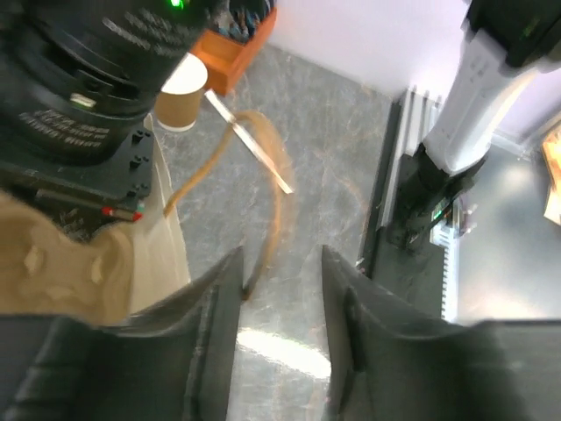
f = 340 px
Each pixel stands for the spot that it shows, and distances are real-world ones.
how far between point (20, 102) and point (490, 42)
The distance is about 32.3 centimeters.
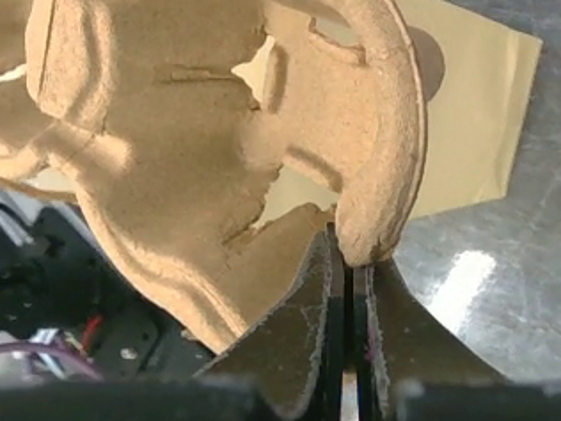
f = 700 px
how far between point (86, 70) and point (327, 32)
The distance is about 5.8 centimeters.
